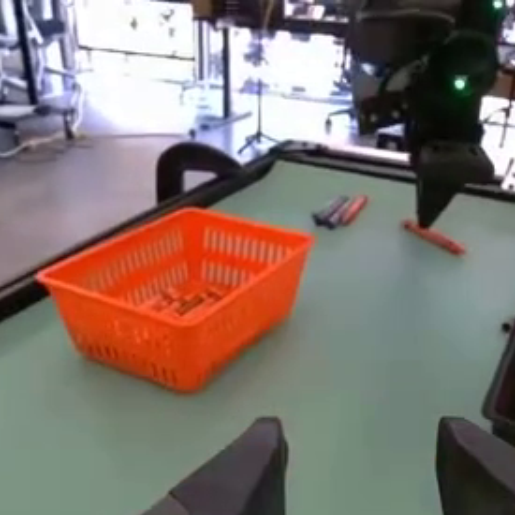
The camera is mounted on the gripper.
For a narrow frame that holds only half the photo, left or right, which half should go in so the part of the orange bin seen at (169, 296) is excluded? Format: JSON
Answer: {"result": "right"}
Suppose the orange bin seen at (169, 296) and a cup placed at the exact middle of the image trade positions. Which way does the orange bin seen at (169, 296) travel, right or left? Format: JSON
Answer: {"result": "right"}
